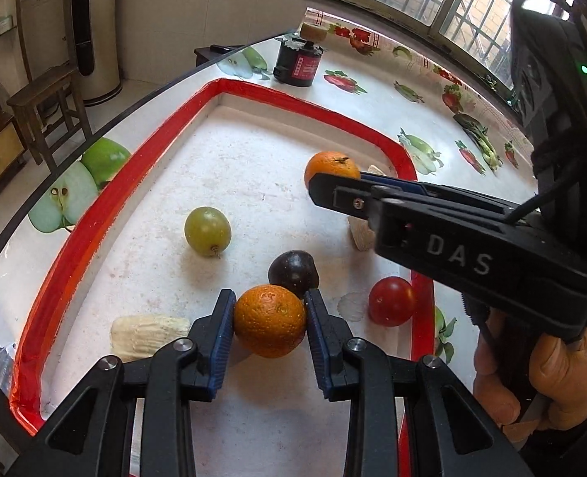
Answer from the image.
1. how far away is the dark plum seen at (294, 272) from the camera in this shot
A) 13.2 centimetres B) 8.1 centimetres C) 5.0 centimetres D) 21.6 centimetres
A
2. In terms of distance from the camera, by what margin does the red-rimmed tray seen at (214, 92) exceed the green grape seen at (207, 231)?
A) 7.9 centimetres B) 16.0 centimetres
A
3. What's the range from the camera to the red tomato seen at (392, 301)?
A) 24.8 centimetres B) 13.9 centimetres
B
4. distance camera pixel (78, 198)
A) 12.7 centimetres B) 18.3 centimetres
A
